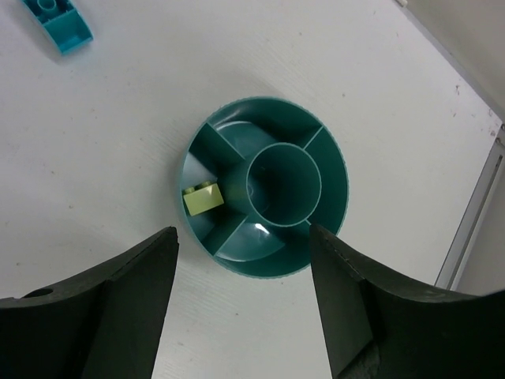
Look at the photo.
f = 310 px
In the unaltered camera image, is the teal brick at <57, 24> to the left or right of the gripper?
Left
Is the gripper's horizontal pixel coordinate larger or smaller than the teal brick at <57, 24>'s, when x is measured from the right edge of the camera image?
Smaller
